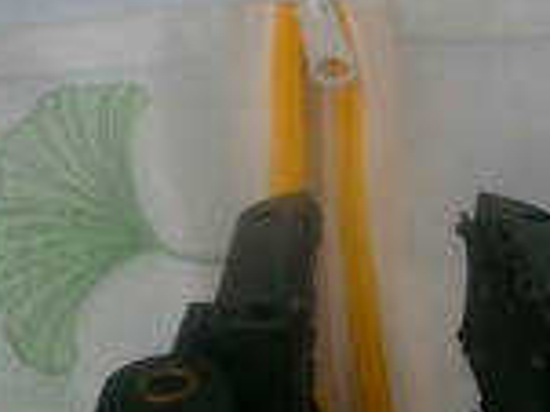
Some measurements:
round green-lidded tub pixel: can't see any round green-lidded tub
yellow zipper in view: true
